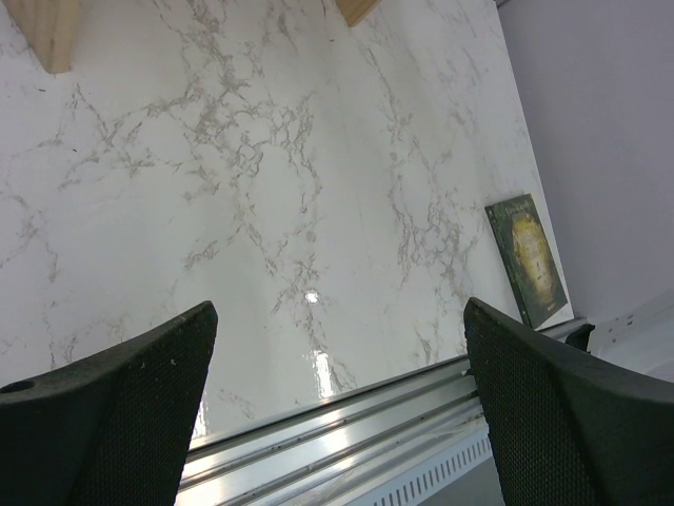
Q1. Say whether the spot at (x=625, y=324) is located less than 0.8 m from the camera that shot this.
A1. yep

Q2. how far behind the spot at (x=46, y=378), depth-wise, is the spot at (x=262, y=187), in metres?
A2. 0.343

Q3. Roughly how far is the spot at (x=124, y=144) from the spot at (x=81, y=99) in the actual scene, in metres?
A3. 0.046

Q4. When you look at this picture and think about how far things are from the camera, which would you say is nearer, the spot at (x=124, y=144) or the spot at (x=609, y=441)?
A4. spot at (x=609, y=441)

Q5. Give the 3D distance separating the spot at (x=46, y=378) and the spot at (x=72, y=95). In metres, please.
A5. 0.334

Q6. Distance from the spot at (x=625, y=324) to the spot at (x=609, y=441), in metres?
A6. 0.480

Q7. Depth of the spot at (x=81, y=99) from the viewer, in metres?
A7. 0.335

